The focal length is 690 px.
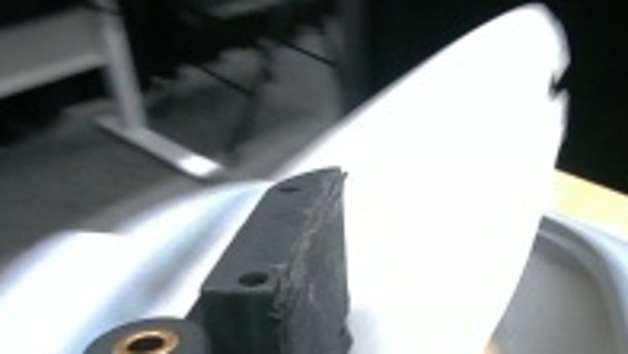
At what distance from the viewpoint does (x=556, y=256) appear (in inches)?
9.14

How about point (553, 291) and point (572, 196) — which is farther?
point (572, 196)

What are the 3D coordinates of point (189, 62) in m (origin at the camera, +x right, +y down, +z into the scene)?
(-0.401, -0.381, 2.524)

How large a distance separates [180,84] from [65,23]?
0.478 metres

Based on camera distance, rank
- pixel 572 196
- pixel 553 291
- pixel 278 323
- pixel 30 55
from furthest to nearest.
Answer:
pixel 30 55
pixel 572 196
pixel 553 291
pixel 278 323

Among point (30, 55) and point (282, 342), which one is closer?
point (282, 342)

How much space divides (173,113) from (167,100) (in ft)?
0.353

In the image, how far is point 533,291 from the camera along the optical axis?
0.239 metres

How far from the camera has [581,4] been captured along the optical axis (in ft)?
3.515

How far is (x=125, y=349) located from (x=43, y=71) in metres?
2.077

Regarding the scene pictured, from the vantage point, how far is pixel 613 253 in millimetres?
214

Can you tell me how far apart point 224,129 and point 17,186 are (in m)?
0.578

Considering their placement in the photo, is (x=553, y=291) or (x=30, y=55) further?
(x=30, y=55)

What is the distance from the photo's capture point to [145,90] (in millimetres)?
2486

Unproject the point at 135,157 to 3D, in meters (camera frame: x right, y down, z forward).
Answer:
(-0.503, -0.048, 2.179)

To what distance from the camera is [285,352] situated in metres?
0.079

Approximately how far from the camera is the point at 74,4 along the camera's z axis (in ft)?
7.035

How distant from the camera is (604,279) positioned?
0.211m

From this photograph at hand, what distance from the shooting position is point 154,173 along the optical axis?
6.858ft

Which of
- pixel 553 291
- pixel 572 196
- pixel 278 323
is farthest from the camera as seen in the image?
pixel 572 196

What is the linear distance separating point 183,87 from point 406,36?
119.8 centimetres

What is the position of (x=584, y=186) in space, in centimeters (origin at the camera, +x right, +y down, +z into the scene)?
(28.6, 0.8, 69.9)

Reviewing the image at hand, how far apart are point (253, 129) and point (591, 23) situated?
51.89 inches
